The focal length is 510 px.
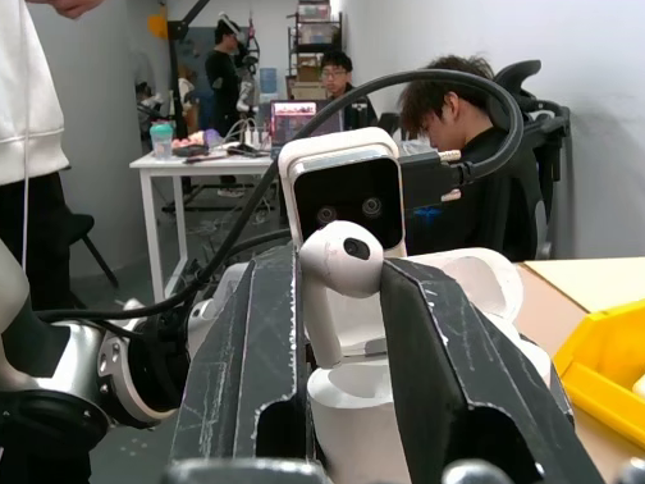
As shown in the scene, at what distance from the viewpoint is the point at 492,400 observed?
0.061 metres

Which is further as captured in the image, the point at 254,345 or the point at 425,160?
the point at 425,160

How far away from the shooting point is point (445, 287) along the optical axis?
0.258 feet

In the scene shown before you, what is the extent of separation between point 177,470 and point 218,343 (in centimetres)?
2.3

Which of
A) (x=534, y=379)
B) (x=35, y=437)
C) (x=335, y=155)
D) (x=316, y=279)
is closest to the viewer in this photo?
(x=534, y=379)

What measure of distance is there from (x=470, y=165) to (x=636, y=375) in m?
0.395

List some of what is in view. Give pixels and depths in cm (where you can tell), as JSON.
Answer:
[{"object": "earbuds", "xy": [343, 260], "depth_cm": 10.0}, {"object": "open case", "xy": [362, 405]}]

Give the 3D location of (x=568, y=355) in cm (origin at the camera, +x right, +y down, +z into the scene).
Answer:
(20.8, 9.6, 43.0)

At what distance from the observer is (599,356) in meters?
0.447

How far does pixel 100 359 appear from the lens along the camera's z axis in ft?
1.006

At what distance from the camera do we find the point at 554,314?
1.983ft

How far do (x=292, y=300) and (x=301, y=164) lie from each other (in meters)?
0.108

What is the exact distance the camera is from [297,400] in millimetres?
60

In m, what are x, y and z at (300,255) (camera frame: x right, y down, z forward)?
(-0.005, 0.003, 0.105)

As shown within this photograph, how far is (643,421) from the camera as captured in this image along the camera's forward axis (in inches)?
14.47

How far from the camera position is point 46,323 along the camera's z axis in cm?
30.0

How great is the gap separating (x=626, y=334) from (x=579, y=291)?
0.715ft

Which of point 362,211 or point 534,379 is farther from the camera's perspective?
point 362,211
